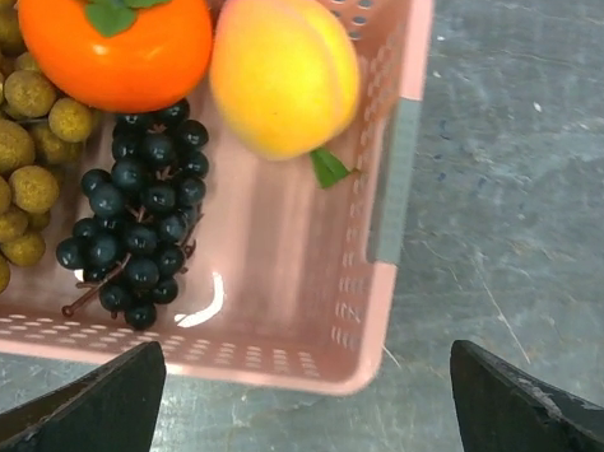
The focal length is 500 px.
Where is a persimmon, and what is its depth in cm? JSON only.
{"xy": [114, 41], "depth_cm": 21.8}
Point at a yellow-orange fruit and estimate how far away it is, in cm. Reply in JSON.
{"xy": [283, 68], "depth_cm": 23.1}
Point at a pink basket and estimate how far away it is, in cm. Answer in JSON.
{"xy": [319, 353], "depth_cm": 29.2}
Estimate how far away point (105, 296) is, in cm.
26.9
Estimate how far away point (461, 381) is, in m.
0.137
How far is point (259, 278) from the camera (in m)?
0.308
